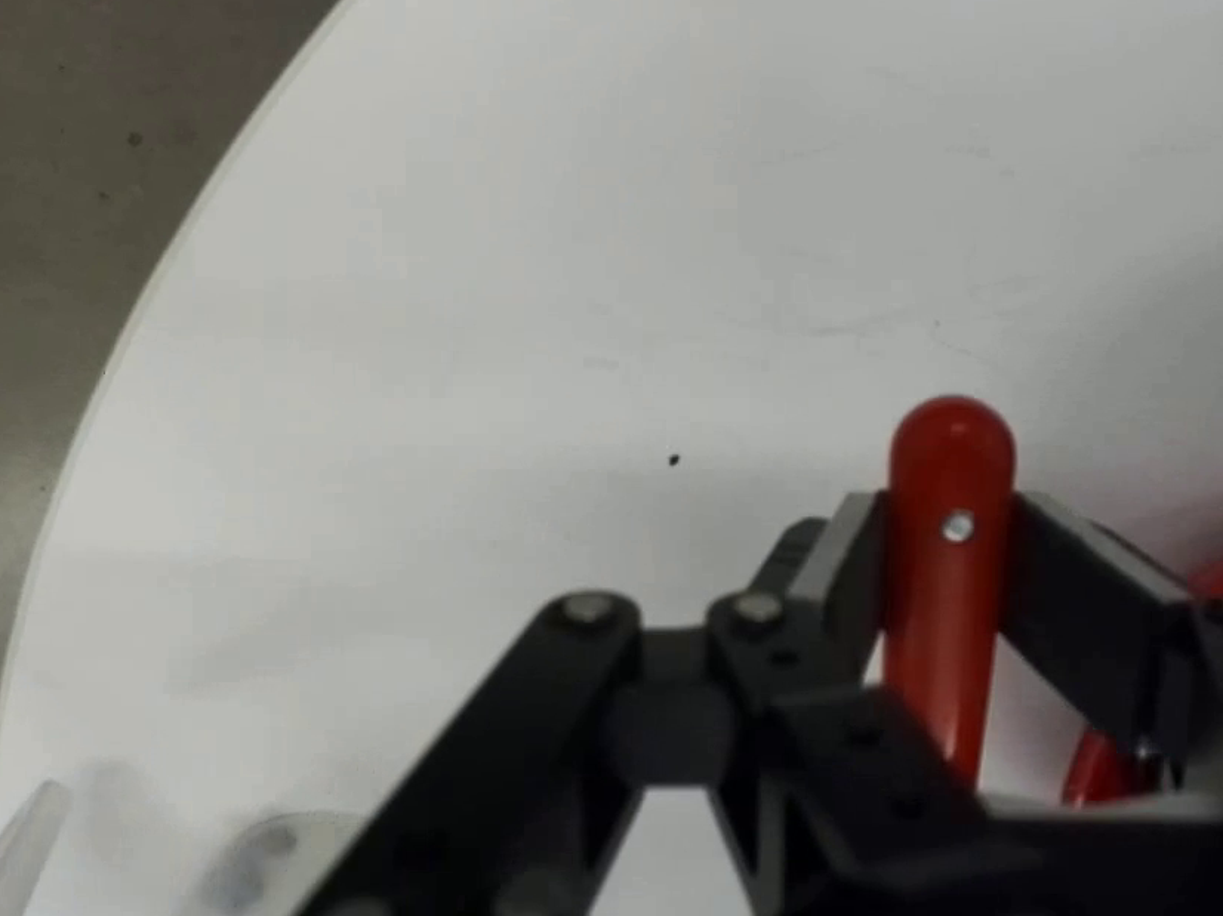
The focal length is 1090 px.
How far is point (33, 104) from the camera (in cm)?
93.3
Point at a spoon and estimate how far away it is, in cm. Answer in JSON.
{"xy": [952, 642], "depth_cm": 16.1}
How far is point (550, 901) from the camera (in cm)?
8.3
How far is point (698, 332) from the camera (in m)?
0.264
